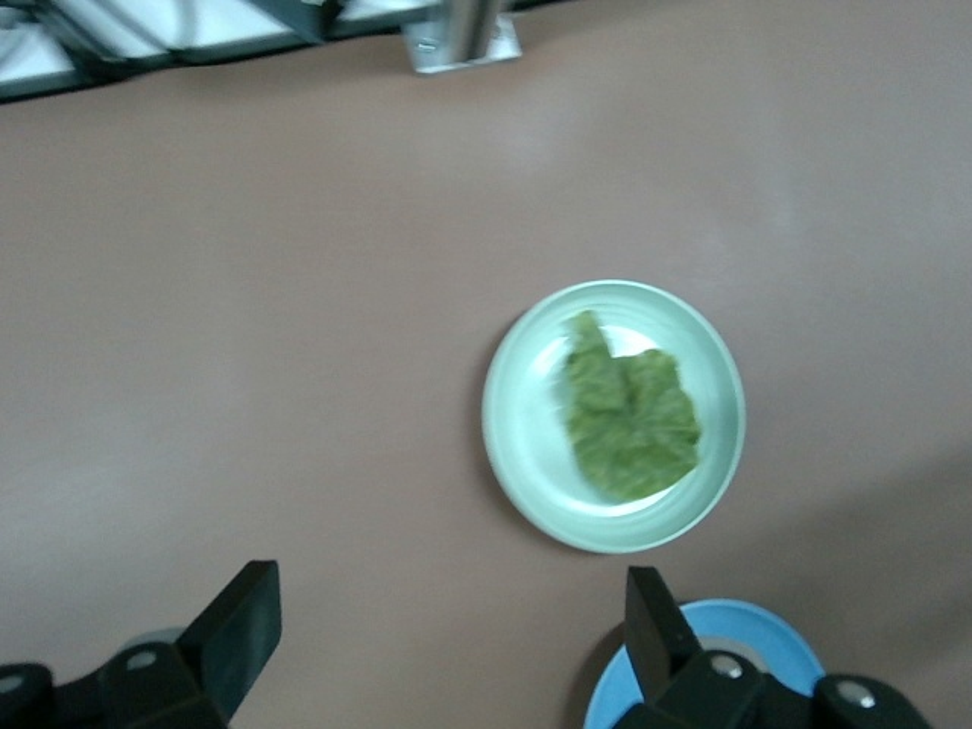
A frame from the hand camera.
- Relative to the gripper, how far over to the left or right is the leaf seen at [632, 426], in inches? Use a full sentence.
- The left/right gap between the gripper fingers and the leaf seen at [632, 426] measures 4.6 in right.
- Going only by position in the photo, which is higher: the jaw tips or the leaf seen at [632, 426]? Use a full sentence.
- The leaf seen at [632, 426] is higher in the photo.
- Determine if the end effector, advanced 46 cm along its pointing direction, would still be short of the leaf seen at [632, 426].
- No
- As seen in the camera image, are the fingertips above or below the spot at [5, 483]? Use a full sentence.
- In the camera image, the fingertips are below the spot at [5, 483].
